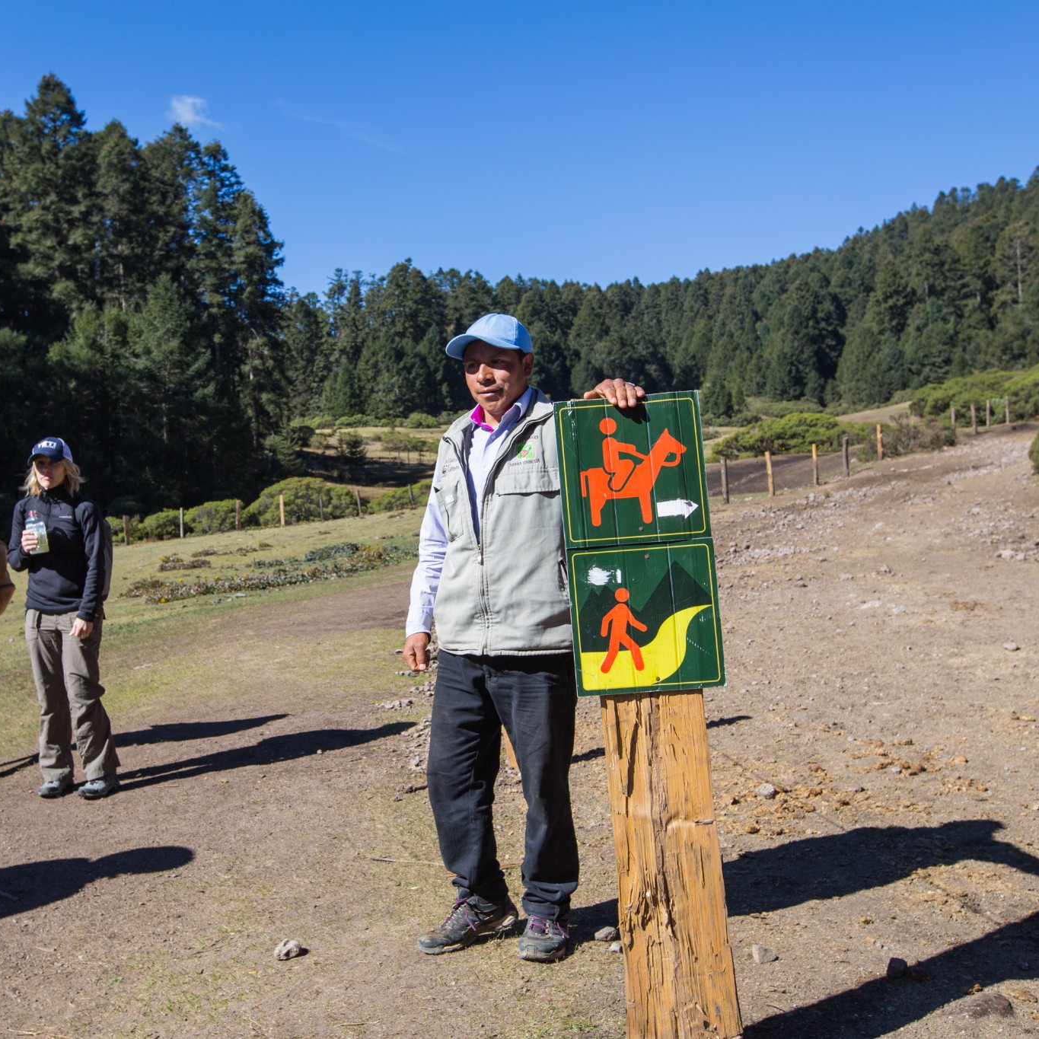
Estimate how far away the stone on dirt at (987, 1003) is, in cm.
302.1
